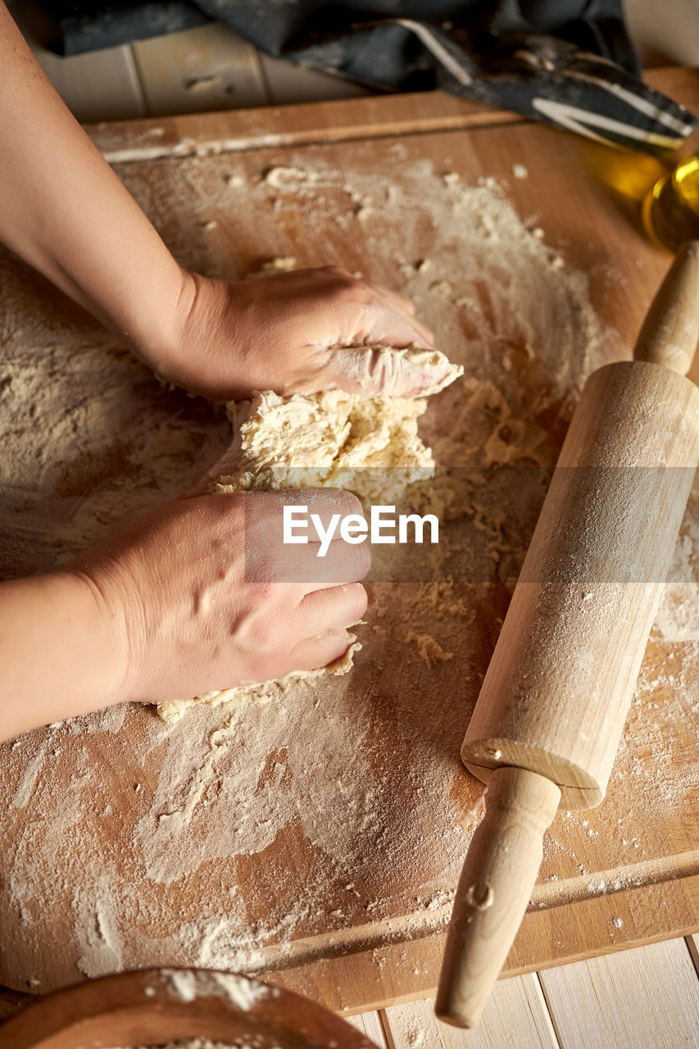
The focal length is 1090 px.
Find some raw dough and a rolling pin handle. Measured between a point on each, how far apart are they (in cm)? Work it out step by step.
Raw dough: at (321, 460), depth ≈ 55.9 cm
Rolling pin handle: at (493, 891), depth ≈ 46.5 cm
Gap in the image plane ≈ 20.4 cm
Depth gap = 55.9 − 46.5 = 9.4 cm
Straight-line distance = √(gap in the image plane² + depth gap²) = √(20.4² + 9.4²) = 22.5 cm
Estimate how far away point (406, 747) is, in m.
0.539
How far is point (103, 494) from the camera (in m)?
0.583
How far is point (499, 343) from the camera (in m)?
0.648
